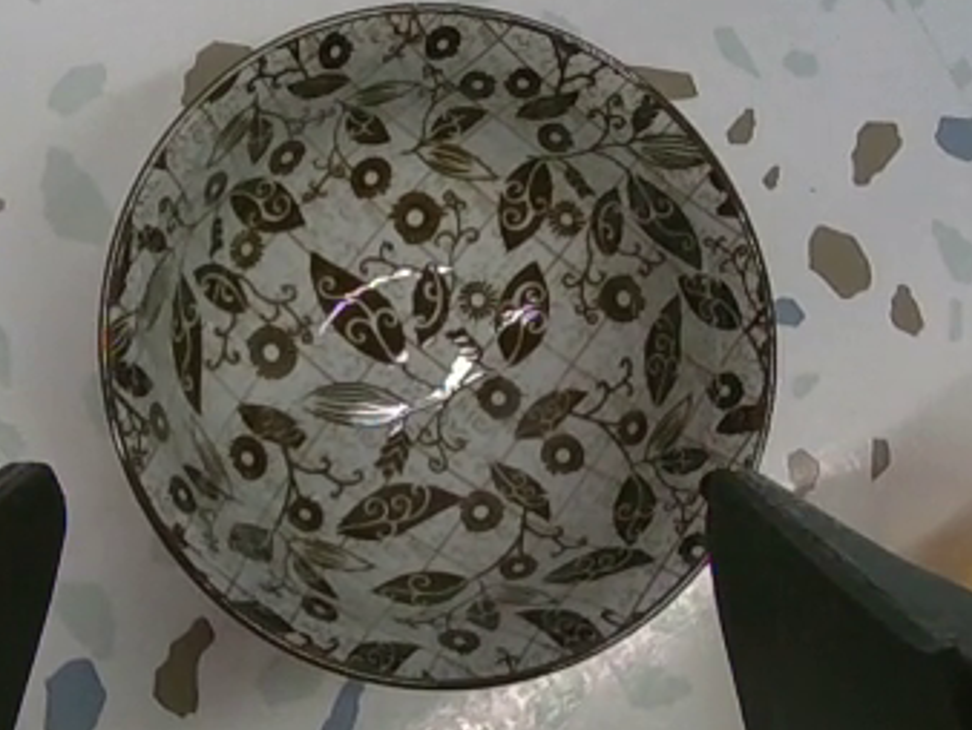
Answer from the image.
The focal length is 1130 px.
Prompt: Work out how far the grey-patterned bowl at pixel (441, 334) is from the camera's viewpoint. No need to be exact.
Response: From where the picture was taken, the grey-patterned bowl at pixel (441, 334) is about 9 inches away.

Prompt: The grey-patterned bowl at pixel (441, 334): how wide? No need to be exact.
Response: In reality, the grey-patterned bowl at pixel (441, 334) is 5 inches wide.

